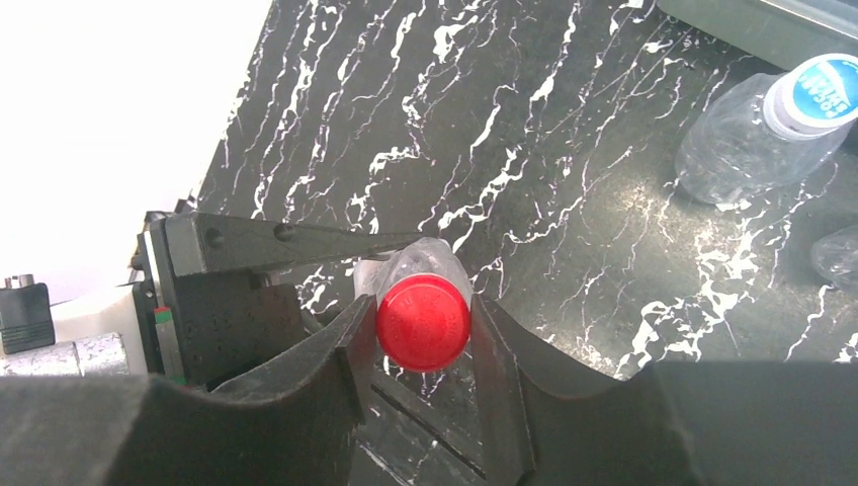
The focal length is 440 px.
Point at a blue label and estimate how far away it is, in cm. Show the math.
Pixel: (827, 85)
Edge pixels: (825, 61), (825, 119)
Size in pixels = 119 − 61 = 58 px
True size ≈ 2.4 cm
Depth = focal length × true size / size in pixels = 440 × 2.4 / 58 = 18.2 cm
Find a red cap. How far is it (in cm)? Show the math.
Pixel: (424, 314)
Edge pixels: (423, 274), (423, 372)
Size in pixels = 372 − 274 = 98 px
True size ≈ 3.2 cm
Depth = focal length × true size / size in pixels = 440 × 3.2 / 98 = 14.4 cm
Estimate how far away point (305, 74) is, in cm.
54.4
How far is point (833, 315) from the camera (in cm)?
33.9
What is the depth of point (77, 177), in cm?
54.4
